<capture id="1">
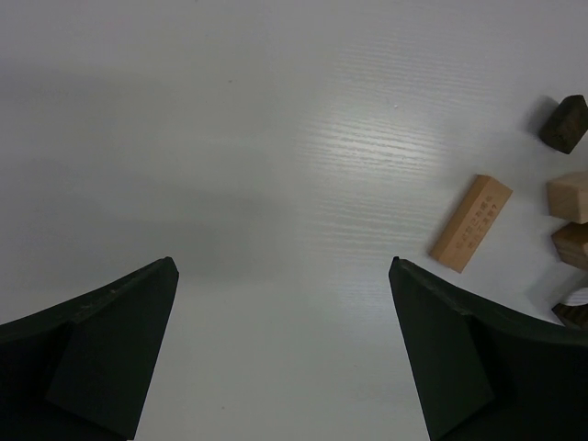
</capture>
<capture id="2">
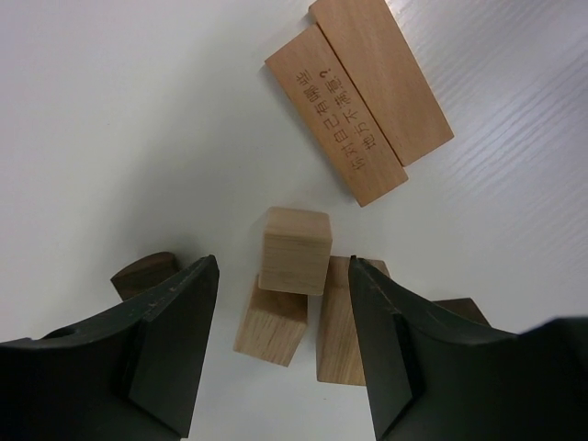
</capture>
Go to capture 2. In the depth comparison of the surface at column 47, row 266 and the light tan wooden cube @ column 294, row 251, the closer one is the light tan wooden cube @ column 294, row 251.
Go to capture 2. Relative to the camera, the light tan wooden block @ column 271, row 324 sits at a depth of 171 mm.
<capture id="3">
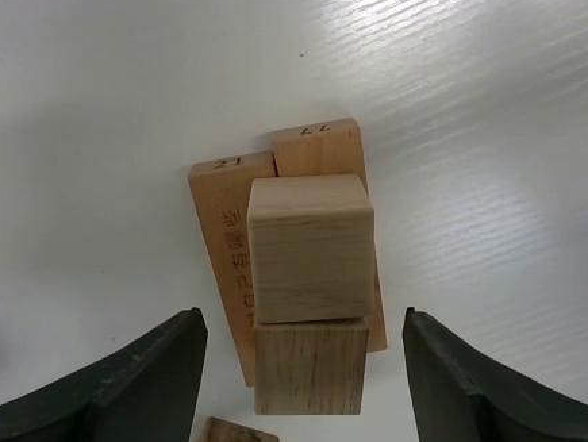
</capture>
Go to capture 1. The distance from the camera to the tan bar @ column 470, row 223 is 273 mm.
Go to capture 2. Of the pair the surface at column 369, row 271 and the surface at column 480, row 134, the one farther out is the surface at column 480, row 134.
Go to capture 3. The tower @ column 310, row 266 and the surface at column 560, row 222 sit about 94 mm from each other.
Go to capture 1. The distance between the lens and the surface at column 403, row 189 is 272 mm.
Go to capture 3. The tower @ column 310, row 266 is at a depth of 128 mm.
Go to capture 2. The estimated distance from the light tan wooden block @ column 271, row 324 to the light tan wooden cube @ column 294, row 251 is 40 mm.
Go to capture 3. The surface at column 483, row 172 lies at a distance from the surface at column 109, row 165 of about 114 mm.
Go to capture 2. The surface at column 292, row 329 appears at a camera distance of 172 mm.
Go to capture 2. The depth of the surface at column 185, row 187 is 176 mm.
